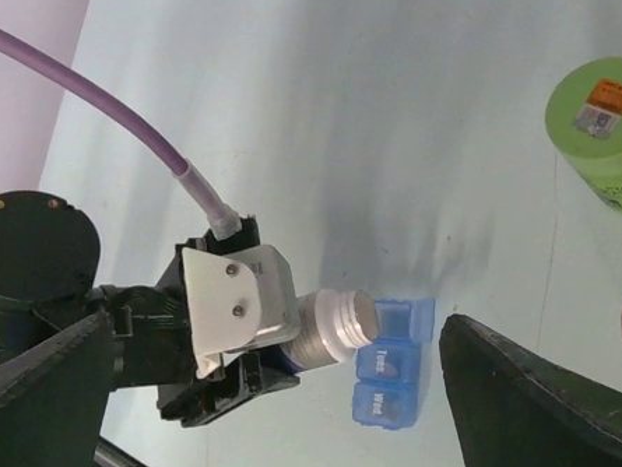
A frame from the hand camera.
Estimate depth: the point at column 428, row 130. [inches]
Depth: 18 inches.
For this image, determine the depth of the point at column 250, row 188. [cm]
The point at column 250, row 188 sits about 55 centimeters away.
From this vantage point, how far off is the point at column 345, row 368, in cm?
Around 45 centimeters.
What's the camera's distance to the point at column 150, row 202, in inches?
25 inches or so.
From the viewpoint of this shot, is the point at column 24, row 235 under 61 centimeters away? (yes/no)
yes
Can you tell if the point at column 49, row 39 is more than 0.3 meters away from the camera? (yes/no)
yes
